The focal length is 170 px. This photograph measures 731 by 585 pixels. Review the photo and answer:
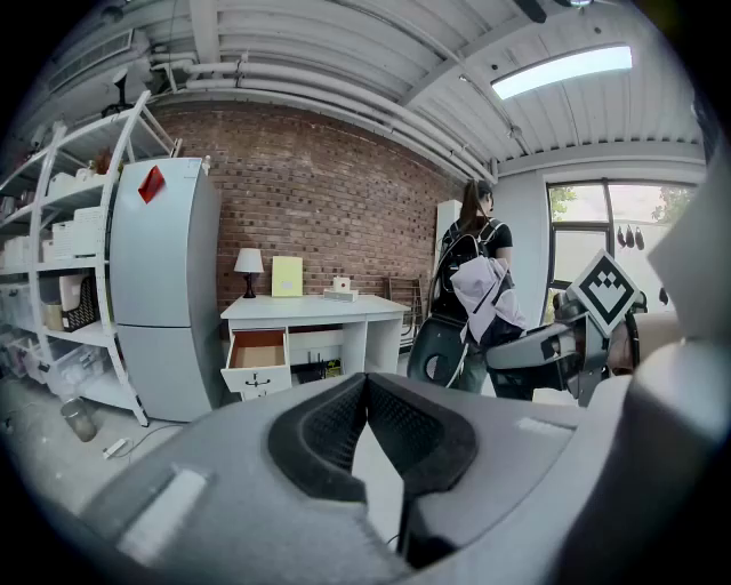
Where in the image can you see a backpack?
(484, 293)

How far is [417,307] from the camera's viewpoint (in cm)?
201.0

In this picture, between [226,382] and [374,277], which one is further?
[374,277]

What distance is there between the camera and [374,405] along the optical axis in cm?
9.6

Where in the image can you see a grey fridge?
(159, 285)

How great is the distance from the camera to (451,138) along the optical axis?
149.4cm

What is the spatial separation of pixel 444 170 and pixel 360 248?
1677 millimetres

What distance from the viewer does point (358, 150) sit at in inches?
57.42

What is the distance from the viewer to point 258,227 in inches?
49.51

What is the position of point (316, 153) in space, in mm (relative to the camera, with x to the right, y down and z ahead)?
(-432, -1248, 1315)

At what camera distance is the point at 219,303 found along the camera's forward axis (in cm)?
121.4

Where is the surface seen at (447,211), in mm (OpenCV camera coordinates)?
(981, -923, 1832)

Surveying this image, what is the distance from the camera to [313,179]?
1359 mm

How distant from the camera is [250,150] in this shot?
1076 mm

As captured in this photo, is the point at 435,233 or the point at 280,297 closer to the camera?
the point at 280,297

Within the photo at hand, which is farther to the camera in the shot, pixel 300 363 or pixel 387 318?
pixel 300 363

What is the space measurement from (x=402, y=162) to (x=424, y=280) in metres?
1.425

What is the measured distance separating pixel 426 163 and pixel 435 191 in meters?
0.366

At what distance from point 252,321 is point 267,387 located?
373 millimetres
